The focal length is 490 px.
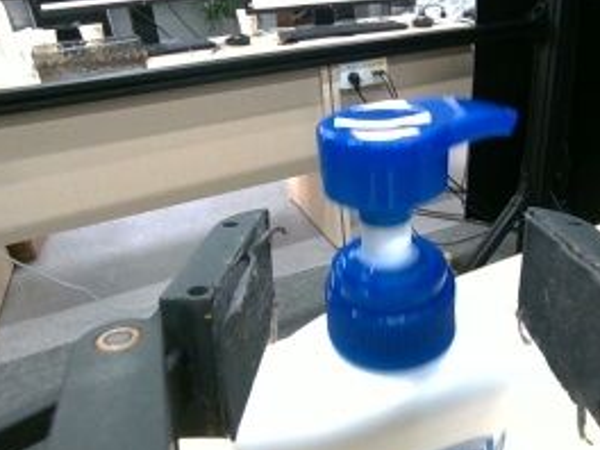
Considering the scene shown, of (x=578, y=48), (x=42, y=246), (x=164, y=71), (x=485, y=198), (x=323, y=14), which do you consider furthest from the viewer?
(x=42, y=246)

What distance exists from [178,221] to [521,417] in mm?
2000

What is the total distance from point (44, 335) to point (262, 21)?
1239mm

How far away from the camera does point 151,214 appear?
233.0 centimetres

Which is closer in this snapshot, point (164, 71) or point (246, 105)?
point (164, 71)

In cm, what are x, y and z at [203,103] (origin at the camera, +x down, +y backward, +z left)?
(-35.2, -144.9, 27.4)

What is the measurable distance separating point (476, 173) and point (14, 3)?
138.94 inches

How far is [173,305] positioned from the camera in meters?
0.07

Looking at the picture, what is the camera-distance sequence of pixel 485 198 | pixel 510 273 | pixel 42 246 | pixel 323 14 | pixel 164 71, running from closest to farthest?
pixel 510 273
pixel 164 71
pixel 485 198
pixel 323 14
pixel 42 246

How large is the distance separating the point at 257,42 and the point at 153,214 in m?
1.04

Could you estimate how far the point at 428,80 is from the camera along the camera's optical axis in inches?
63.46

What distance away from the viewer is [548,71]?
3.952 ft

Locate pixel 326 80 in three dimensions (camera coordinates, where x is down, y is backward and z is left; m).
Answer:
(-0.443, -1.494, -0.083)

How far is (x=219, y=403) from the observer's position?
0.254 feet

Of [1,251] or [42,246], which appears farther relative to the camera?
[42,246]

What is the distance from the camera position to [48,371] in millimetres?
1442

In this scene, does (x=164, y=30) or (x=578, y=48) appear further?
(x=164, y=30)

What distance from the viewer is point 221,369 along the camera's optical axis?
0.08 meters

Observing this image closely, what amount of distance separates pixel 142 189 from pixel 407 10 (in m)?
1.20

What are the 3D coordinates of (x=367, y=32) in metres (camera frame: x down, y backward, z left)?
(-0.648, -1.622, -0.228)

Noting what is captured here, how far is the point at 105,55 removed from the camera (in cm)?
133.0

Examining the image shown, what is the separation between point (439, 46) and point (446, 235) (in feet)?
2.57

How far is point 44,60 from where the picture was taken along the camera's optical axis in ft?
4.24
